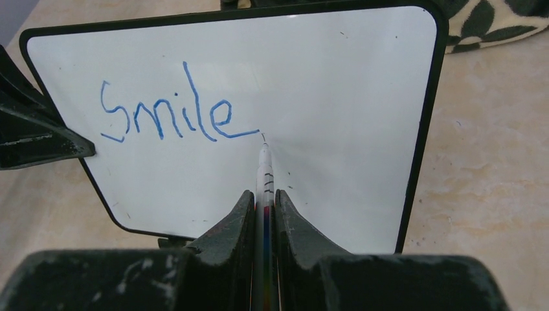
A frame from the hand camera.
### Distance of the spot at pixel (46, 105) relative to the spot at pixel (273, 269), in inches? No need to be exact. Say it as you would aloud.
Eleven inches

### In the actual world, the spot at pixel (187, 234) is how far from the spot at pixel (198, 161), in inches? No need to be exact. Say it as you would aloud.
Four inches

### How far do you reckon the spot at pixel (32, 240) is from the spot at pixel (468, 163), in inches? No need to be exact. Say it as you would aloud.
Twenty-one inches

